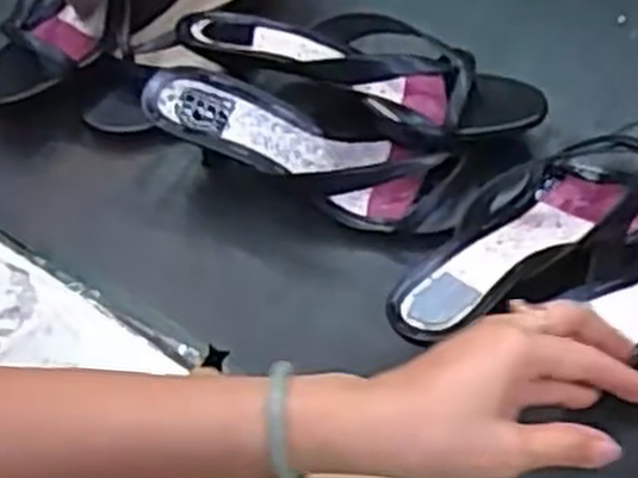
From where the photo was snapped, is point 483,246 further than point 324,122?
No

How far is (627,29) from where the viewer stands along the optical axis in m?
0.689

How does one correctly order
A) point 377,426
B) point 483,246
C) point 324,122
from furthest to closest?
point 324,122 > point 483,246 > point 377,426

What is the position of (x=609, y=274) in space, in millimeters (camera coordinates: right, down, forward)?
(170, 21, 534)

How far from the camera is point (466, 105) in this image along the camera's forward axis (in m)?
0.619

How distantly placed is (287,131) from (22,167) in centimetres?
20.3

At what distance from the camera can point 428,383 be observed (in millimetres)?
399

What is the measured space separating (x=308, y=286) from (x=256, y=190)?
0.289 ft

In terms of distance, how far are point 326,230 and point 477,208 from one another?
105 millimetres

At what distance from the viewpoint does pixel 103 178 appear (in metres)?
0.683

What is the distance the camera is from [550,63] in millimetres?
692

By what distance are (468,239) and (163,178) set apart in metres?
0.228

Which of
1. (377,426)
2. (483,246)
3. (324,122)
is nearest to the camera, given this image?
(377,426)

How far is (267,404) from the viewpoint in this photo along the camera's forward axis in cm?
41.0

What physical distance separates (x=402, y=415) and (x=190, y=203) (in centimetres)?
31.3

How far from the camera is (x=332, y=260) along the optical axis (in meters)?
0.621

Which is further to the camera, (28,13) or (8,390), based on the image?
(28,13)

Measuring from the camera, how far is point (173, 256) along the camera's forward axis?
2.081 feet

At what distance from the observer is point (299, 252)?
0.630 m

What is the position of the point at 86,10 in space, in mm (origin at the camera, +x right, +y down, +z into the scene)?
(-172, -171, 732)

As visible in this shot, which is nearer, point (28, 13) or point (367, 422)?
point (367, 422)

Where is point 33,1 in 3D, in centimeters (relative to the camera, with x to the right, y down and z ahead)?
(-19.3, -16.2, 67.1)

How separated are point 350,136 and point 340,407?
0.280 m
